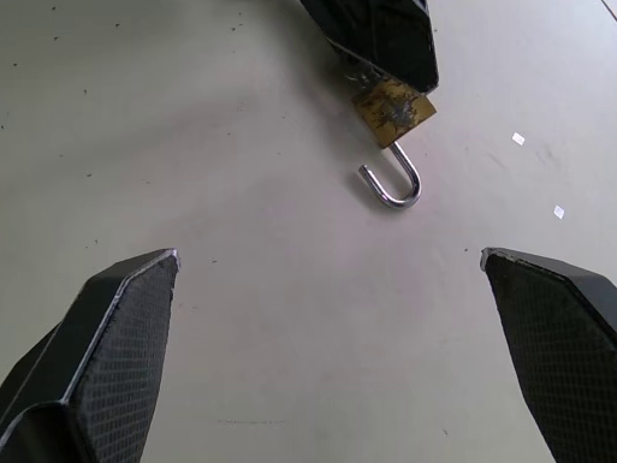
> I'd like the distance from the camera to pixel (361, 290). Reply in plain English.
Somewhere near 6.2 in.
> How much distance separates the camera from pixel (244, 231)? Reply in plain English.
Somewhere near 6.0 in.
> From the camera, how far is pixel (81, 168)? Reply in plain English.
Close to 5.7 in.
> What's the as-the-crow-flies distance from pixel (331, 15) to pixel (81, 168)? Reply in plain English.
Estimated: 3.5 in.
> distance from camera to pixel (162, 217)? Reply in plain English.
5.7 in, roughly.
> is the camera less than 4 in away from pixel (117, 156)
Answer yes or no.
no
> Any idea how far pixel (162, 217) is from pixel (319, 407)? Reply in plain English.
Around 2.9 in.
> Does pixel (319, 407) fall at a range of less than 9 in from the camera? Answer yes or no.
yes
